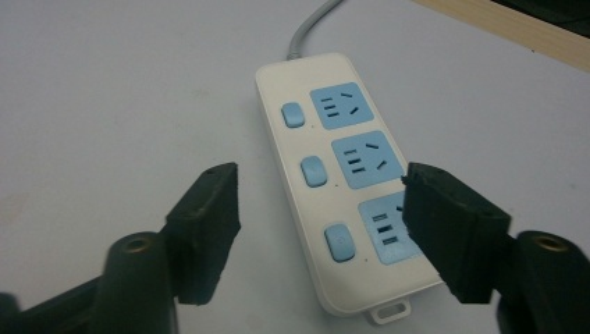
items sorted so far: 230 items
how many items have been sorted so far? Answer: 230 items
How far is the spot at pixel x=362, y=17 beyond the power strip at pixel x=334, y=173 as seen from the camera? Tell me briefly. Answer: Around 4.8 in, I think.
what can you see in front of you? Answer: a power strip with a grey cable on a pale surface, plus the black gripper fingers at the edges.
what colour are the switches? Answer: light blue
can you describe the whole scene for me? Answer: a white power strip with blue sockets and switches is lying on a plain, pale surface. its grey cable runs off the top of the view, and there's a wood-coloured edge in the top right corner. the dark gripper fingers show on both sides.
